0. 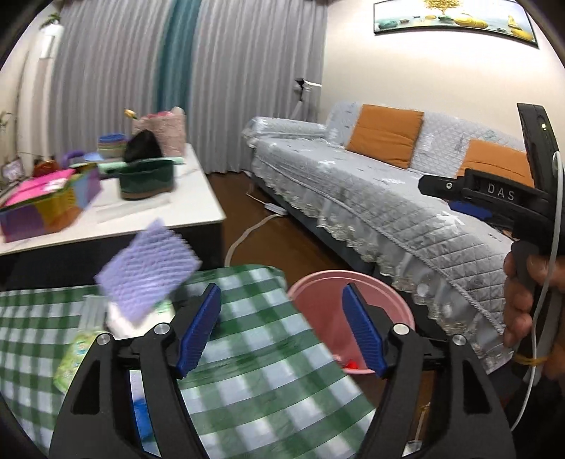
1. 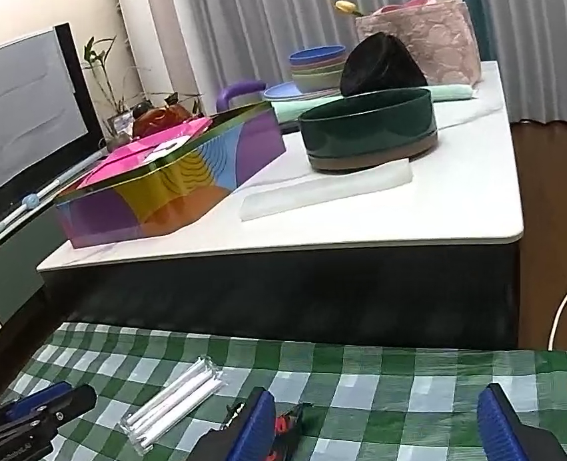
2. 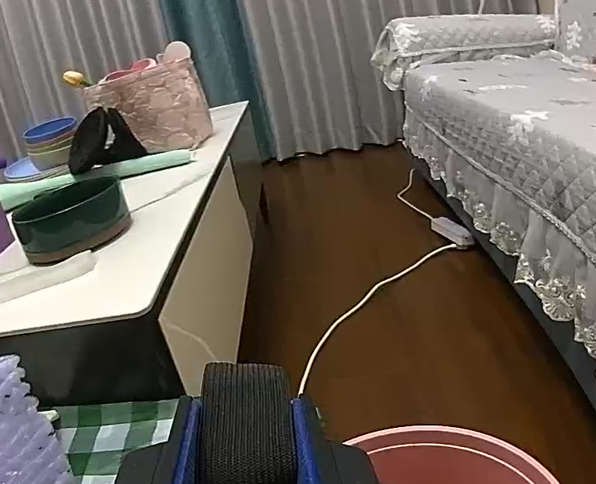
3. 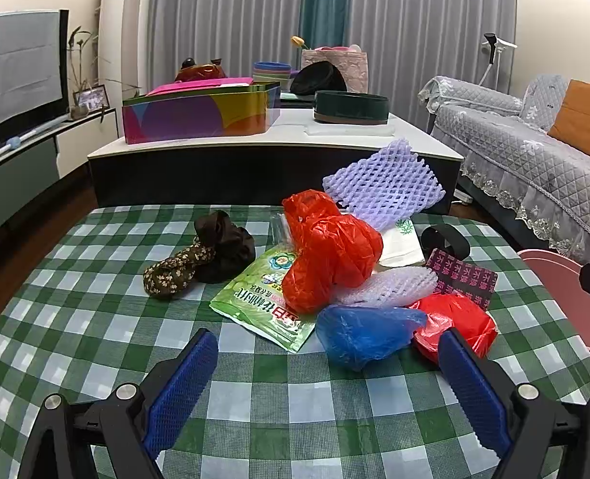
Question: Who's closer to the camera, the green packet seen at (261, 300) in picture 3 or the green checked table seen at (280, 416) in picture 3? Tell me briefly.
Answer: The green checked table, it seems.

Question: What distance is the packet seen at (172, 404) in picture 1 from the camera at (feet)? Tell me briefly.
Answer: The camera is 1.0 feet from the packet seen at (172, 404) in picture 1.

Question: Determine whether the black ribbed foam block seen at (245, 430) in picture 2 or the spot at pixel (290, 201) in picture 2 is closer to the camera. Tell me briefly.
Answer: The nearer one is the black ribbed foam block seen at (245, 430) in picture 2.

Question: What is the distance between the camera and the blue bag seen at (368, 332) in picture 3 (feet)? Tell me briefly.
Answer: The camera is 0.6 feet from the blue bag seen at (368, 332) in picture 3.

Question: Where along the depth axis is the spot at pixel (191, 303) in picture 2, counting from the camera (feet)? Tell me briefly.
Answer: The spot at pixel (191, 303) in picture 2 sits about 1.6 feet away.

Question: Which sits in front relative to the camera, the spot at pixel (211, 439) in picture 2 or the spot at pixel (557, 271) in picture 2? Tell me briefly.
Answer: The spot at pixel (211, 439) in picture 2, it seems.

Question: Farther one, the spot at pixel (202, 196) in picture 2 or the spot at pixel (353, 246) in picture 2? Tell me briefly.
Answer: The spot at pixel (353, 246) in picture 2 is the farther one.

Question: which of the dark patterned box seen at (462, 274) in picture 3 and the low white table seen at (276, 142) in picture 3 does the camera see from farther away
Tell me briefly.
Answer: The low white table is the farther one.

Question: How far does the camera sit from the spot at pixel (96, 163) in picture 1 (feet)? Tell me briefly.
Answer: Approximately 5.4 feet.

